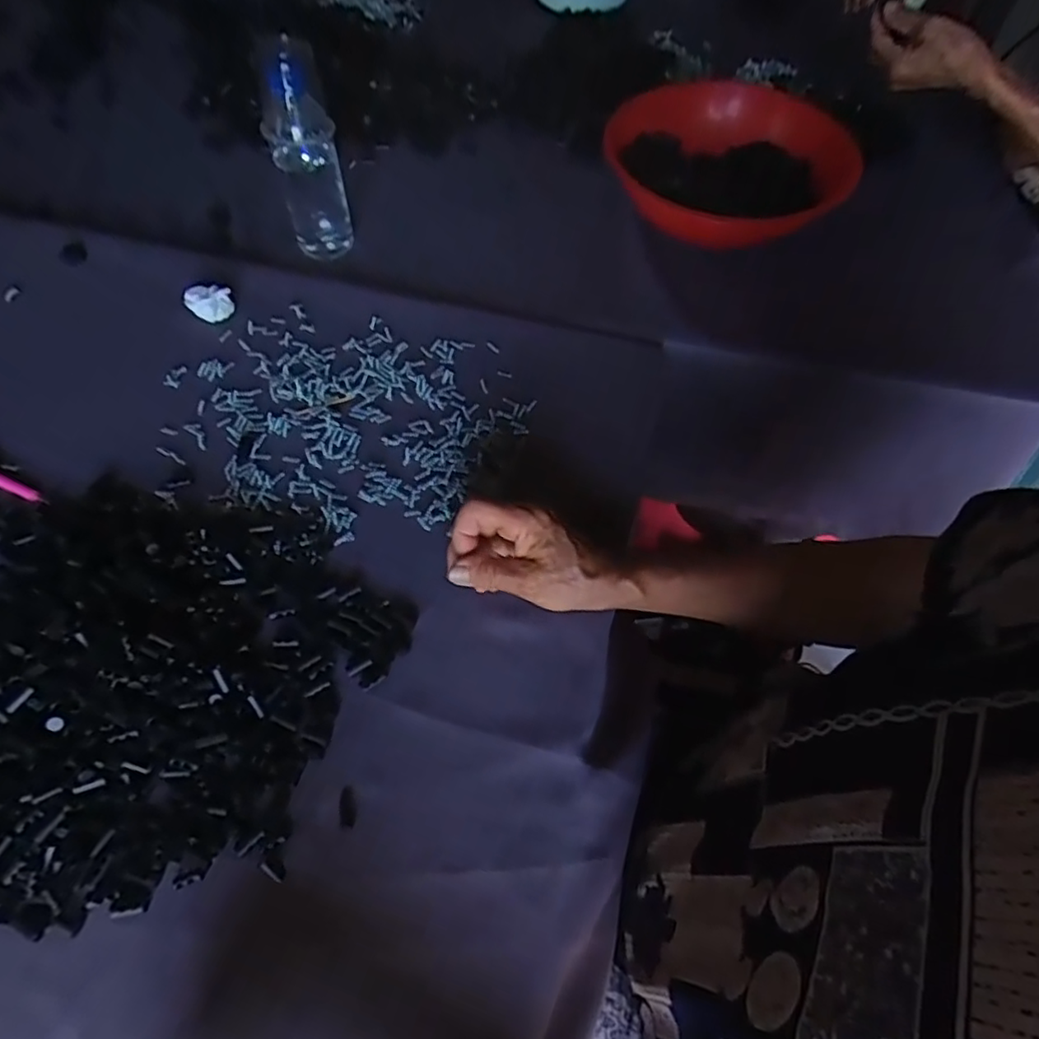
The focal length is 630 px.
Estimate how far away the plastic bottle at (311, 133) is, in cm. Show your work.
Opposite edges: (270, 35), (337, 258)
Real span ≈ 22.2 cm
Span in the image = √((337 - 270)² + (258 - 35)²) = 233 px
Depth = focal length · real span / span in the image = 630 · 22.2 / 233 = 60.0 cm
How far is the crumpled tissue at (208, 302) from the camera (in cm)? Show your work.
Opposite edges: (183, 304), (235, 304)
Real span ≈ 4.8 cm
Span in the image = 235 - 183 = 52 px
Depth = focal length · real span / span in the image = 630 · 4.8 / 52 = 58.2 cm
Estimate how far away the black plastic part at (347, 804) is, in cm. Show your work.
Opposite edges: (348, 785), (348, 829)
Real span ≈ 2.6 cm
Span in the image = 829 - 785 = 44 px
Depth = focal length · real span / span in the image = 630 · 2.6 / 44 = 37.2 cm
